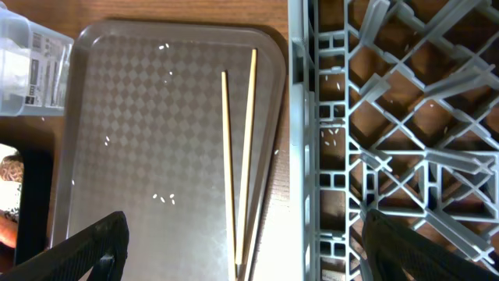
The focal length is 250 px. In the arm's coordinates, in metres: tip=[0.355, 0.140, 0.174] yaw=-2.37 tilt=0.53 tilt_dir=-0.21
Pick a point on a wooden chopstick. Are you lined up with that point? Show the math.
Wooden chopstick: at (250, 105)
Where the gripper would land: (284, 190)
Offset right in the image ≈ -0.054 m
Offset up in the image ≈ 0.074 m
Image right, in the arm's axes = (cos(yaw), sin(yaw)) = (cos(-2.37), sin(-2.37)) = (-0.717, -0.697)
Image up, in the arm's axes = (-sin(yaw), cos(yaw)) = (0.697, -0.717)
Move = offset right * image right + offset up * image up = -0.054 * (-0.717, -0.697) + 0.074 * (0.697, -0.717) = (0.090, -0.015) m
Target = tip + move = (0.355, 0.140) + (0.090, -0.015) = (0.445, 0.125) m
Length of the move = sqrt(0.090^2 + (-0.015)^2) = 0.091 m
Lined up (within 0.02 m)? 0.091 >= 0.02, so no
